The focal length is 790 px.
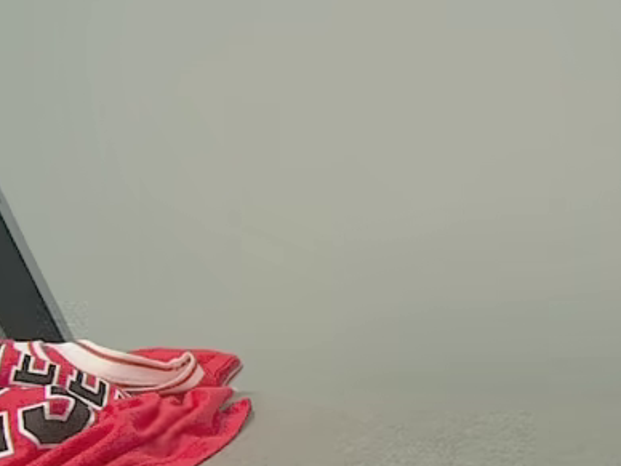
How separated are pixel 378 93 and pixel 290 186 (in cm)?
14.9

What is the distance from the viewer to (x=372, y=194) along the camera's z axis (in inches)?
30.91

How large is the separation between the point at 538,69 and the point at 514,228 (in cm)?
14.0

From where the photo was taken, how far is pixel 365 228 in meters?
0.805

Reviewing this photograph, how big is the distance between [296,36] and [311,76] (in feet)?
0.119

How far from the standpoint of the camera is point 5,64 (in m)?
1.009

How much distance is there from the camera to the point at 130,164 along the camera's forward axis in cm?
95.8

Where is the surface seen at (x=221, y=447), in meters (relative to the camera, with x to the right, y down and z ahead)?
(-0.055, 0.132, 0.490)

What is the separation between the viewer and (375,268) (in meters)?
0.816

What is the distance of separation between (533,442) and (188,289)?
2.128 feet

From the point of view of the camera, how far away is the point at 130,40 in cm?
88.6

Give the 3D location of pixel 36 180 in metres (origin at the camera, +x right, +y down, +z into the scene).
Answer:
(-0.330, -0.059, 1.061)

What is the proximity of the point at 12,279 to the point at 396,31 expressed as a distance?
125.7 centimetres

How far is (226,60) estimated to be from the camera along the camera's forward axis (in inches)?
32.47

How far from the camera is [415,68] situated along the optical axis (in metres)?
0.713

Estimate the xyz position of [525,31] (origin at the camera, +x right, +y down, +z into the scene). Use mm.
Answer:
(171, -159, 645)

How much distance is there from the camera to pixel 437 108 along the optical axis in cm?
71.2
